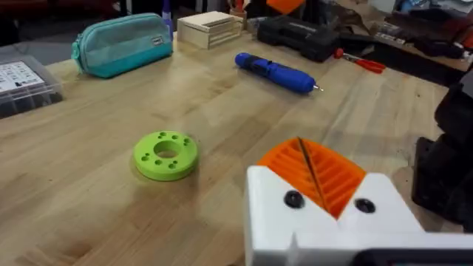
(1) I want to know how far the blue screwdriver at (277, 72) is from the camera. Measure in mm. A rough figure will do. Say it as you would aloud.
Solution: six hundred twenty-eight millimetres
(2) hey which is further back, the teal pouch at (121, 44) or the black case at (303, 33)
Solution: the black case
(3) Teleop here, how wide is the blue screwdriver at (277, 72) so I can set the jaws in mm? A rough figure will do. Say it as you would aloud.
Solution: forty-five millimetres
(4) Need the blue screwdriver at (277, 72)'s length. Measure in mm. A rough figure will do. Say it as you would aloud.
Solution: two hundred eleven millimetres
